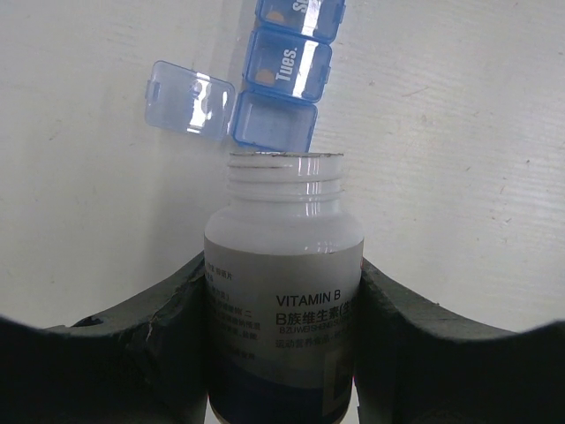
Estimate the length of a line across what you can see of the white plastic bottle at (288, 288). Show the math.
Actual size ≈ 4.4 cm
Edge pixels: (207, 288), (357, 288)
Apparent size = 357 - 207 = 150 px
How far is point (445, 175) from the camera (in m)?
0.200
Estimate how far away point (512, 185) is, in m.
0.203
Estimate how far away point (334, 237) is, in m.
0.094
